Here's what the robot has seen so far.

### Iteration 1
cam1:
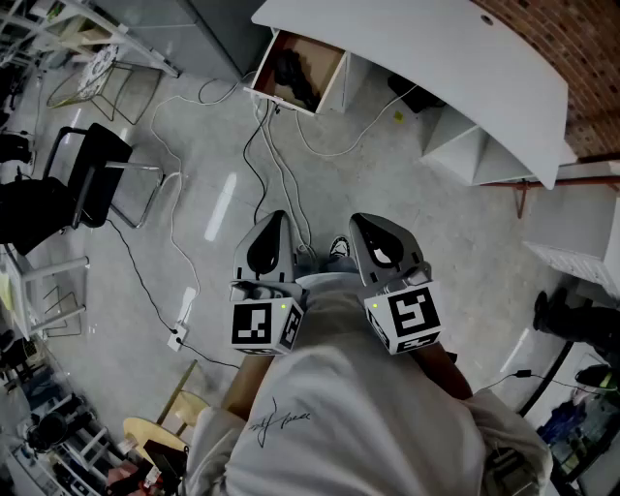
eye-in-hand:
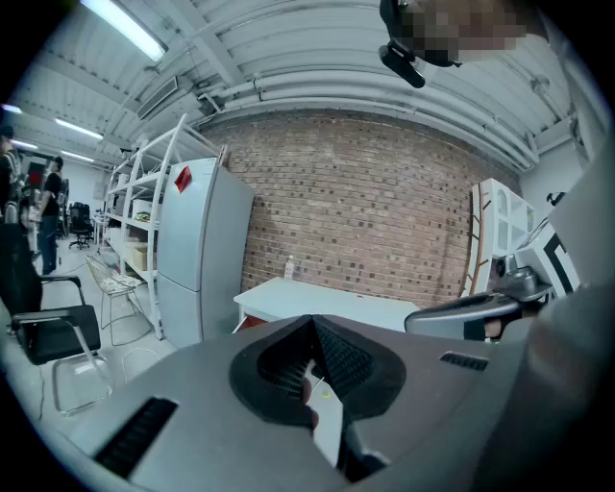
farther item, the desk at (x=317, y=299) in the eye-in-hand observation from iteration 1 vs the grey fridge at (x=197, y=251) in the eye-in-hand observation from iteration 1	the desk

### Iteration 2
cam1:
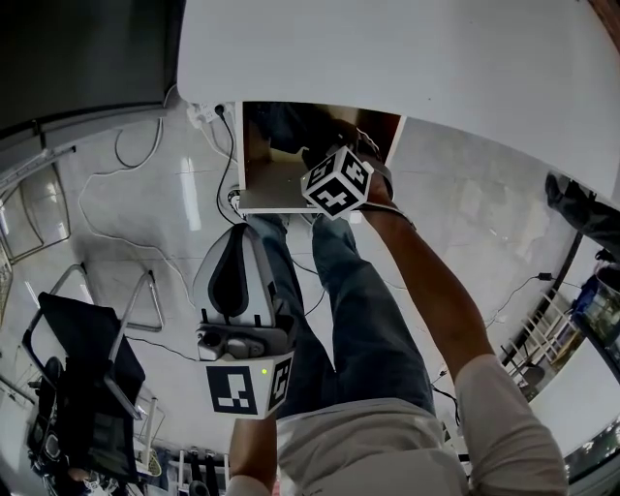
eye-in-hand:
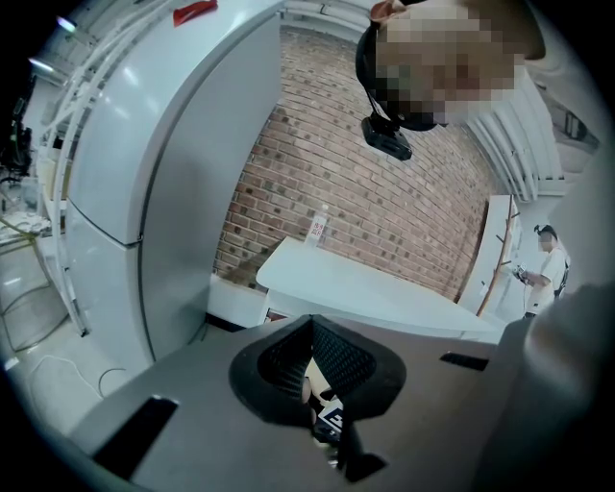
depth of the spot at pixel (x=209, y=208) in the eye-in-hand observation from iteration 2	19.5 inches
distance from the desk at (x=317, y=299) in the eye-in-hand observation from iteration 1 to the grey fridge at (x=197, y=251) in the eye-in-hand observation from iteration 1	32.0 inches
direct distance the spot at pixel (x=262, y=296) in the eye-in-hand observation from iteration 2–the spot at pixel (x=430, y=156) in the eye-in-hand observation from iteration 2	60.1 inches
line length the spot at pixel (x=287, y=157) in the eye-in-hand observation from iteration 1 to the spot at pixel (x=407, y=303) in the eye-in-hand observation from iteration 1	67.1 inches
